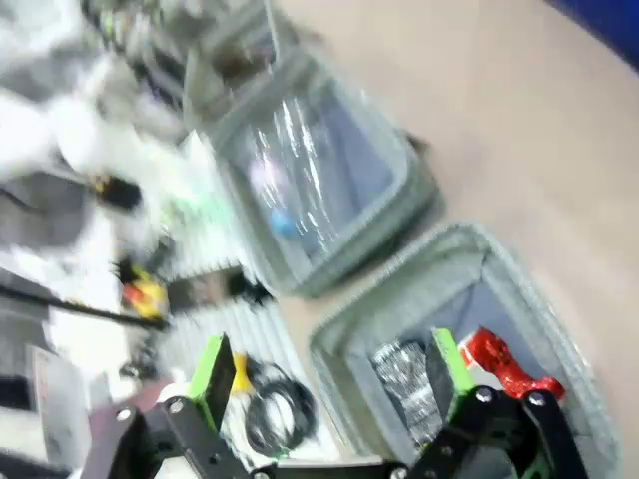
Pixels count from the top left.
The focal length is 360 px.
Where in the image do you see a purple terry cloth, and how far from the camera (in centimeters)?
I'd need a view that shows the purple terry cloth, and this one doesn't.
Estimate the distance between the camera and the grey basket @ (x=400, y=299).
39.3 cm
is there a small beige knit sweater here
No
